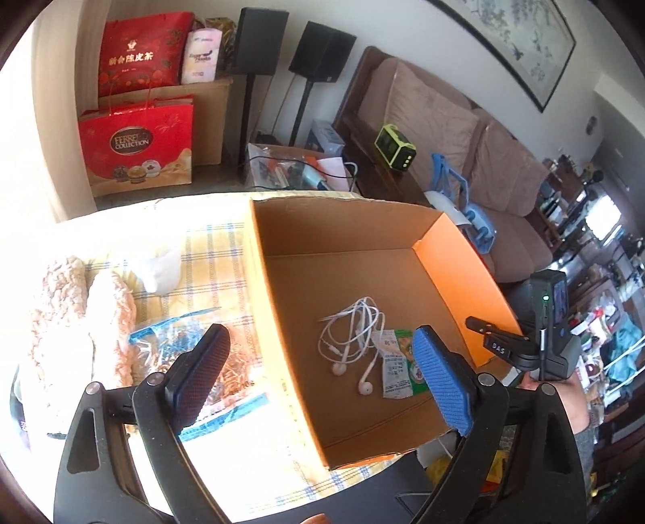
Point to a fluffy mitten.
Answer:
[76,323]

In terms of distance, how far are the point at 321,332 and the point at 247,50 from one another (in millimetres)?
745

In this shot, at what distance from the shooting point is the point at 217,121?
57.4 centimetres

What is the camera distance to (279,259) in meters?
0.314

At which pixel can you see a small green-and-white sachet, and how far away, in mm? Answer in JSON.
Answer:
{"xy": [397, 369], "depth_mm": 254}

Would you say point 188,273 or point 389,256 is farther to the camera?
point 389,256

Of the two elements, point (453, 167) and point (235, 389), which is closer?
point (235, 389)

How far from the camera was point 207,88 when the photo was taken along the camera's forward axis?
47.9 centimetres

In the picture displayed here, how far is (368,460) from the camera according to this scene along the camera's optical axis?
11.9 centimetres

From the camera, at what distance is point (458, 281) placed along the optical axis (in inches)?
13.37

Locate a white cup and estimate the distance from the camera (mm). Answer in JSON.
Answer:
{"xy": [161, 266], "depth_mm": 192}

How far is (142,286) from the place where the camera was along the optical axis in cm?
23.2

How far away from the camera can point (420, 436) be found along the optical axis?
0.153m

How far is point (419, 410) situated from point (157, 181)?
0.743 meters

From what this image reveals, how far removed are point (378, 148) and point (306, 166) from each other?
23.2cm

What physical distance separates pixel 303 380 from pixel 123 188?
662 millimetres

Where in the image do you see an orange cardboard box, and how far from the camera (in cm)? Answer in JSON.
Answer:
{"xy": [463, 278], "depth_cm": 33.0}

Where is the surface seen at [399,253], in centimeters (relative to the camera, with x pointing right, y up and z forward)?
(13.0, 1.0, 39.7)

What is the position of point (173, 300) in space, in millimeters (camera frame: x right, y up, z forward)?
(-162, -44, 239)

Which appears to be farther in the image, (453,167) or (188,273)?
(453,167)

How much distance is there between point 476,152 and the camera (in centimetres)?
109.2
